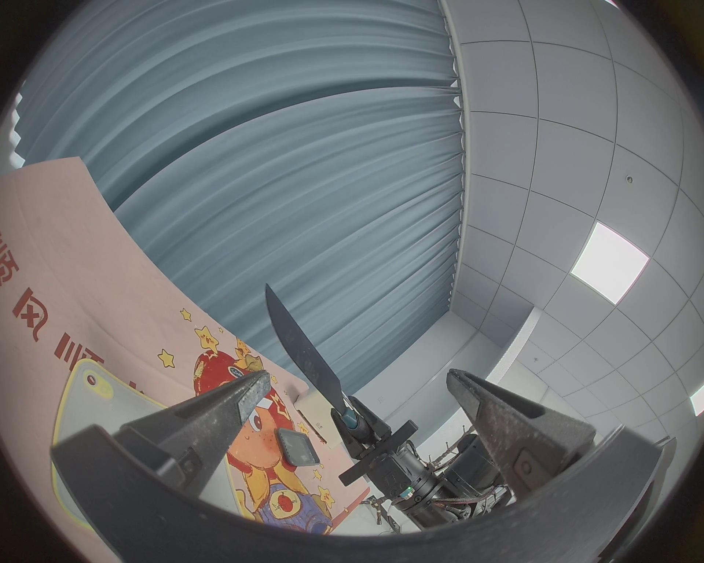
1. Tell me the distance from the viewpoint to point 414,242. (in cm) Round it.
170cm
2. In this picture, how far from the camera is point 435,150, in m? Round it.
1.29m
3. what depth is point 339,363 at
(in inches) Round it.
80in
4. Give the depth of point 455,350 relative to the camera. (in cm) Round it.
280cm
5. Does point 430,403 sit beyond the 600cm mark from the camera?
no
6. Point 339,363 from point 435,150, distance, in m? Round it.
2.27m
